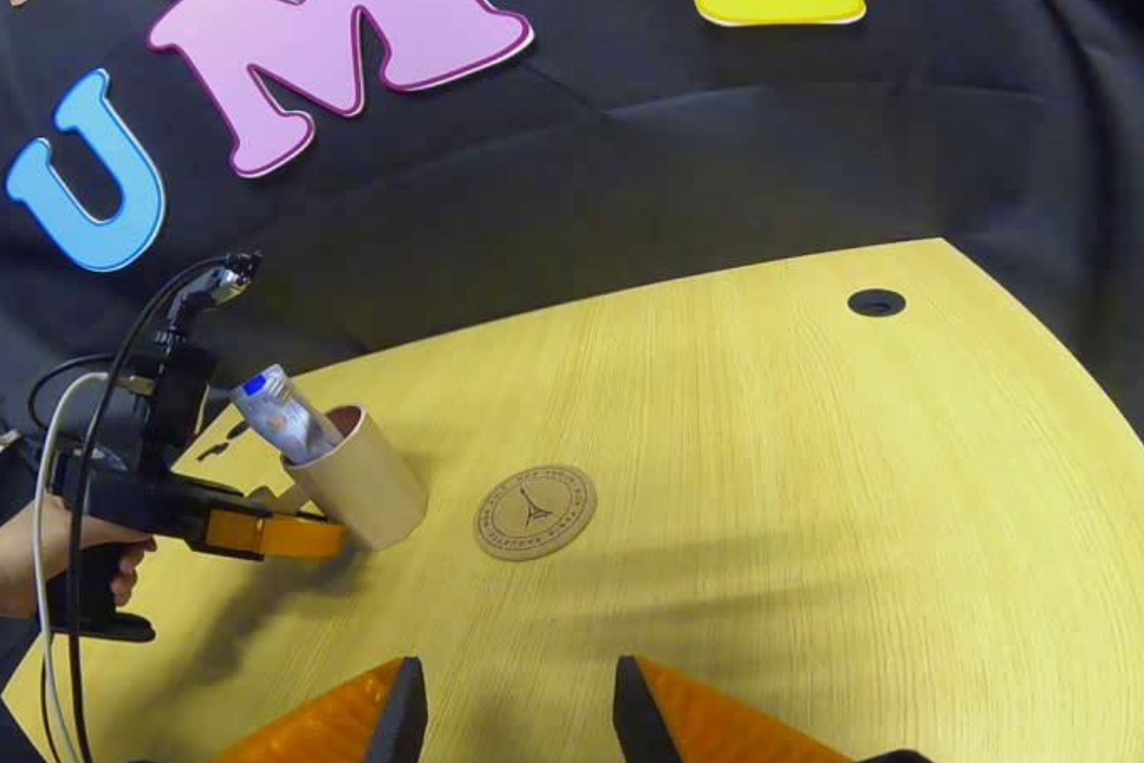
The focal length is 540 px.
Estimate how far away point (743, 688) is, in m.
0.199
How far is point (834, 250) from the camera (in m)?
0.473
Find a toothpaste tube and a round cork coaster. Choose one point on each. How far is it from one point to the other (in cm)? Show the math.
Toothpaste tube: pixel (272, 403), depth ≈ 34.0 cm
Round cork coaster: pixel (532, 515), depth ≈ 35.4 cm
Gap across the image ≈ 19.4 cm
Depth gap = 35.4 − 34.0 = 1.4 cm
Total distance = √(gap across the image² + depth gap²) = √(19.4² + 1.4²) = 19.5 cm
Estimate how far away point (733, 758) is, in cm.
8.7
